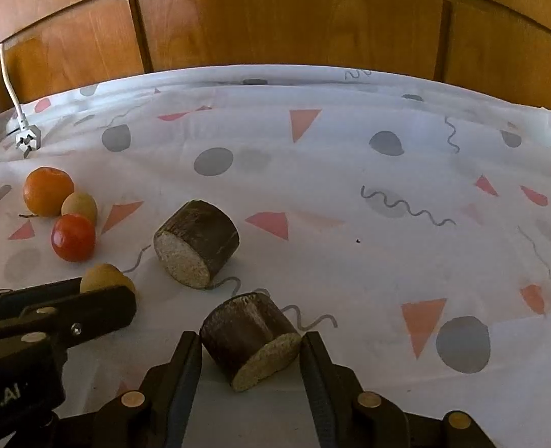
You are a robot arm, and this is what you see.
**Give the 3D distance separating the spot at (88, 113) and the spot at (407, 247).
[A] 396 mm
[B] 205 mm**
A

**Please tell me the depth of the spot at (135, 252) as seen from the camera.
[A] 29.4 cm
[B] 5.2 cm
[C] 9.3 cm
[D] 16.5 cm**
D

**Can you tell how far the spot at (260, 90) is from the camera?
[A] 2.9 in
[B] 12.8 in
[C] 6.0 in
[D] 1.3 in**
B

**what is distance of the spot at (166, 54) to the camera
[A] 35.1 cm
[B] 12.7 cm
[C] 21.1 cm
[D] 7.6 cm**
A

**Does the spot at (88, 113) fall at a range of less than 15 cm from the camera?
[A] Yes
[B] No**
B

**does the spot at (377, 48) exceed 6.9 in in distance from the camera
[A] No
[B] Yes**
B

